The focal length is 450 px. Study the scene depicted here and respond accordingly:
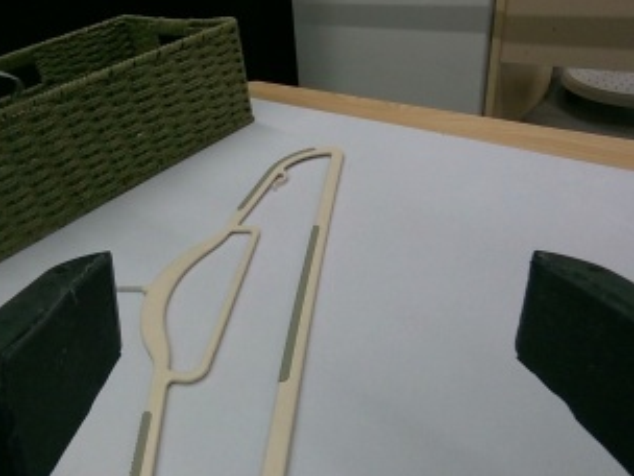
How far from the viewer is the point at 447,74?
1.51 metres

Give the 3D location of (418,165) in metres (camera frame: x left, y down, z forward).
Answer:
(-0.092, -0.067, 0.431)

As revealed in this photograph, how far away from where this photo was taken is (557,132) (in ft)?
1.61

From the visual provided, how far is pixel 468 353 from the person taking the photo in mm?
262

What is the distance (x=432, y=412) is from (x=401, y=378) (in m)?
0.02

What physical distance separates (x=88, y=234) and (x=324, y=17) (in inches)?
57.61

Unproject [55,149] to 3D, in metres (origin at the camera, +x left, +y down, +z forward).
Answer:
(0.239, -0.081, 0.392)

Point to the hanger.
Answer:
(299, 293)

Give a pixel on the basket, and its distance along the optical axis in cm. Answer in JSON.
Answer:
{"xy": [74, 149], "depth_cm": 40.5}

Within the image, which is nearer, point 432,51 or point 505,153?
point 505,153

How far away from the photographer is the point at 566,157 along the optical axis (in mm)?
449

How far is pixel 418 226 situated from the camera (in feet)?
1.18

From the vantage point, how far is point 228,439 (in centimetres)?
23.3

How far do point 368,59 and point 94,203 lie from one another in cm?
138.5

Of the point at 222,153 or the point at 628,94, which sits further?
the point at 628,94

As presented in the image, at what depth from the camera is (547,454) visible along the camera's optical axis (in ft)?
0.70

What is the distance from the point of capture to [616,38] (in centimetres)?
123.6

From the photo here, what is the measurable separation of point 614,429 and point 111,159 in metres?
0.45

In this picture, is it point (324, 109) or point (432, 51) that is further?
point (432, 51)
